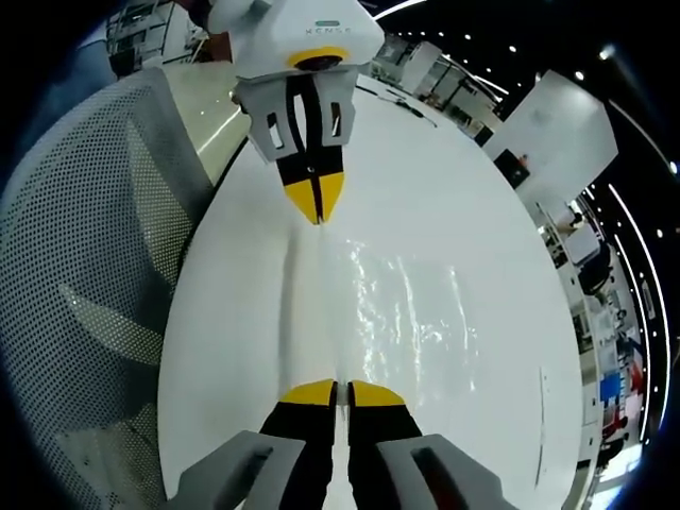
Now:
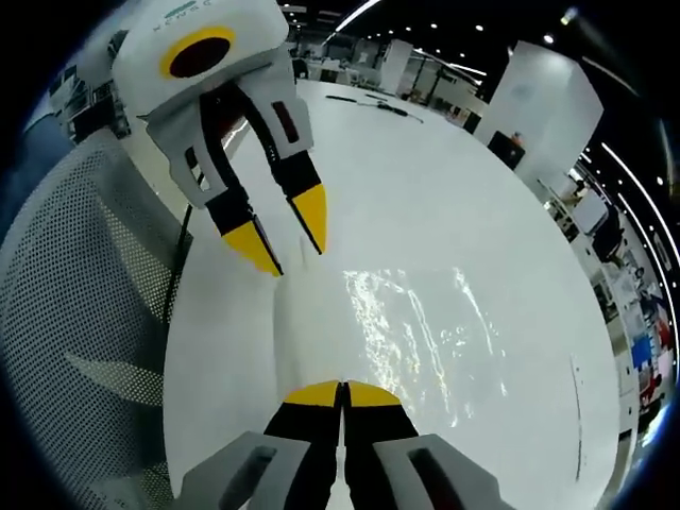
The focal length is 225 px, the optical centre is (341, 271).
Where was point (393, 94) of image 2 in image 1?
[411, 93]
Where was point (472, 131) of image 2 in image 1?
[482, 144]
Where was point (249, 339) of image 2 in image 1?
[253, 293]
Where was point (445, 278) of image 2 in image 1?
[439, 273]
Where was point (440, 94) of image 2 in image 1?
[457, 102]
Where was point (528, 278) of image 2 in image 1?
[510, 290]
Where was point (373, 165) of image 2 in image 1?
[385, 157]
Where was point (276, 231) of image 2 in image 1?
hidden
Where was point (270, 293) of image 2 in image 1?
[278, 254]
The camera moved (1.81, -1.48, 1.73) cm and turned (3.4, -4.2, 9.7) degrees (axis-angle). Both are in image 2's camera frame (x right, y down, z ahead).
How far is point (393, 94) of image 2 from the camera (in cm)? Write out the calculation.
In image 1: (411, 93)
Lens distortion: too large to triangulate
Depth by eye ~ 375.2 cm
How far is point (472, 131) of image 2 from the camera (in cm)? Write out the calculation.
In image 1: (482, 144)
Lens distortion: too large to triangulate
Depth by eye ~ 188.7 cm
